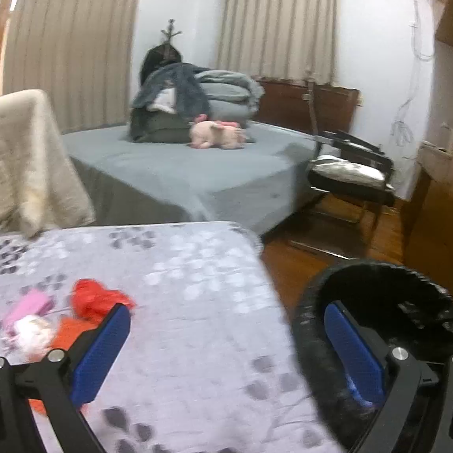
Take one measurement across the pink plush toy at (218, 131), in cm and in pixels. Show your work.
Physical size ≈ 28.8 cm
Edges: (190, 131), (244, 132)
Size in the image = √((244 - 190)² + (132 - 131)²) = 54 px
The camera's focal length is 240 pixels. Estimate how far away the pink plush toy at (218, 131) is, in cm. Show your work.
Distance = focal length · physical size / size in the image = 240 · 28.8 / 54 = 128.0 cm
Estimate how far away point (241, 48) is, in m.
2.186
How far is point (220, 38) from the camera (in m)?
2.243
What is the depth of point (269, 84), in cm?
223.9
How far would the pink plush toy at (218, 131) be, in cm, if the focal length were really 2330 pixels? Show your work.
Distance = focal length · physical size / size in the image = 2330 · 28.8 / 54 = 1242.7 cm
